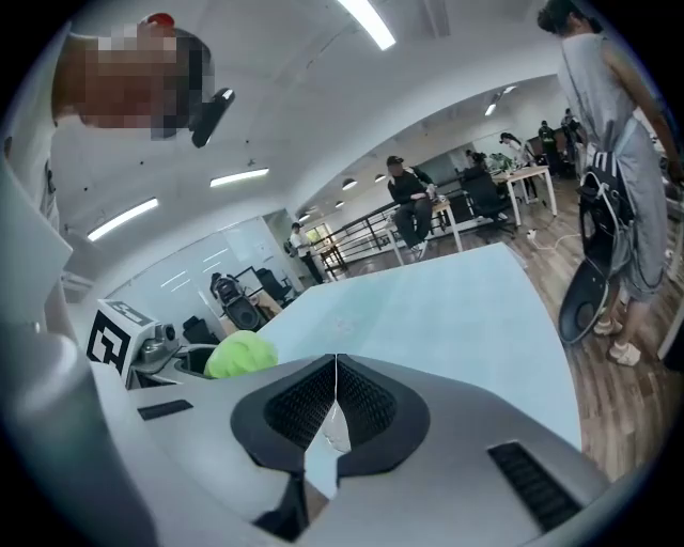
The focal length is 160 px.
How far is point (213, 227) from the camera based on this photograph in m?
2.939

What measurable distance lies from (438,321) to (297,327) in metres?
0.585

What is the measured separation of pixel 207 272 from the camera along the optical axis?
9.159 feet

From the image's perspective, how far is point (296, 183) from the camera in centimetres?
376.7

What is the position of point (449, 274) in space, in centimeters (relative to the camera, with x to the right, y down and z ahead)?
(37.9, 0.2, 49.0)

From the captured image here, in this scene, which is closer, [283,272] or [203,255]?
[203,255]

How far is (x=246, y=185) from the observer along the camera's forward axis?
11.342 ft

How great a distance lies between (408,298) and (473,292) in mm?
198

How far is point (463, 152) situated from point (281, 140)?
5.952 m

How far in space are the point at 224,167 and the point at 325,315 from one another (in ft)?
13.142

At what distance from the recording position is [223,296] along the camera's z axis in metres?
1.872

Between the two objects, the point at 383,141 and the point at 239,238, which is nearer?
the point at 383,141

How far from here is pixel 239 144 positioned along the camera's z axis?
241.6 cm

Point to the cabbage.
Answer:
(241, 353)

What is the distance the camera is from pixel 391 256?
125.15 inches

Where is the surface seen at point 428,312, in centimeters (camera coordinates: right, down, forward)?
(24.1, 10.6, 39.7)

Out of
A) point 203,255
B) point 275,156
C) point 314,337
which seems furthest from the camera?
point 275,156

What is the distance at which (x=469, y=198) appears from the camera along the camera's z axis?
1879mm
